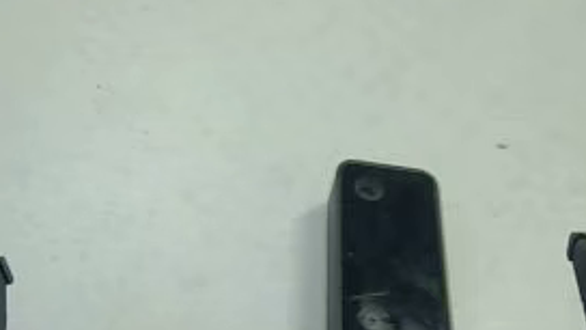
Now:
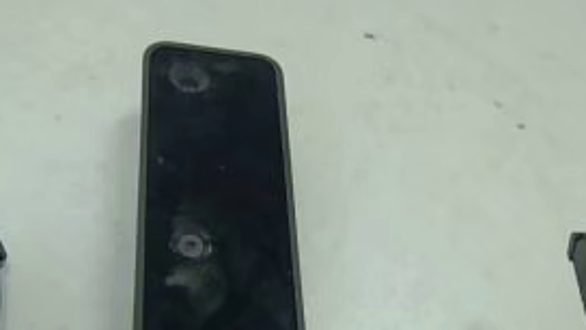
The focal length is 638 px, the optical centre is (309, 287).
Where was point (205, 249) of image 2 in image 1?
[384, 324]
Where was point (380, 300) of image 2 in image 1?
out of view
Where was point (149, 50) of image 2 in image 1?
[341, 167]
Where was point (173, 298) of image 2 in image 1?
out of view
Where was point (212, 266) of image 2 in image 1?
out of view
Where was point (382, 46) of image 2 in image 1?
[512, 154]
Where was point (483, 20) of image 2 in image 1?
out of view
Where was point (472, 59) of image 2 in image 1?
out of view
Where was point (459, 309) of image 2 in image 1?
out of view
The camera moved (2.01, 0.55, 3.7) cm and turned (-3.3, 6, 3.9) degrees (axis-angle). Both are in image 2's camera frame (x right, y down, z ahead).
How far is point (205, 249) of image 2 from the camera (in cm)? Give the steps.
In image 1: (384, 324)
Lens distortion: small
Without the rotation = (384, 324) rotated by (3.3, -6, -3.9) degrees = (318, 284)
Shift in x = 318 - 205 = 113 px
Pixels from centre = 318 - 309 = 9 px
Depth = (focal length * move right - pixels from centre * move ahead) / shift = (638 * 2.01 - 9 * 3.7) / 113 = (1282.38 - 33.3) / 113 = 1249.08 / 113 = 11.1 cm
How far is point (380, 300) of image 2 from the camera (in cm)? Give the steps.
In image 1: out of view, so can't triangulate
Depth by eye ~ 12.9 cm
